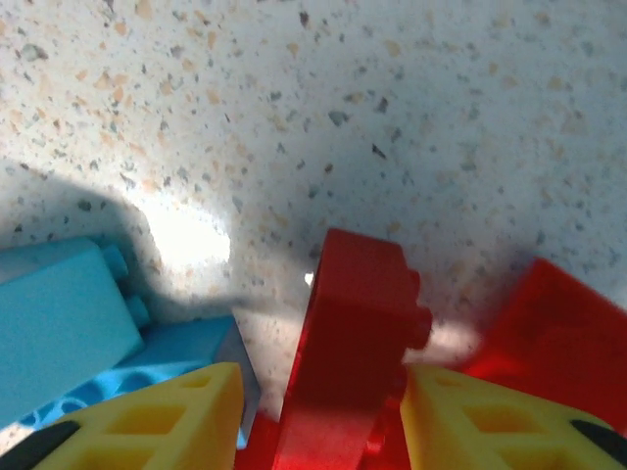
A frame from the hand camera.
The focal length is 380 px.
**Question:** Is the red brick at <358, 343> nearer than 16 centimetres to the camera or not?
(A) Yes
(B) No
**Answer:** A

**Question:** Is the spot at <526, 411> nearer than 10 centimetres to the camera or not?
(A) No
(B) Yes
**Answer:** B

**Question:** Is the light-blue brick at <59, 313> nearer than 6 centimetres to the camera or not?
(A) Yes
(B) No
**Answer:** B

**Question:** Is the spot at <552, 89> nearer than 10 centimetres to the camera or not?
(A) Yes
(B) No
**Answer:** A

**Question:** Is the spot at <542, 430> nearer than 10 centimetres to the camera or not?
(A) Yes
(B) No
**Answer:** A

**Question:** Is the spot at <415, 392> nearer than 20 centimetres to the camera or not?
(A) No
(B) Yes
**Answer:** B

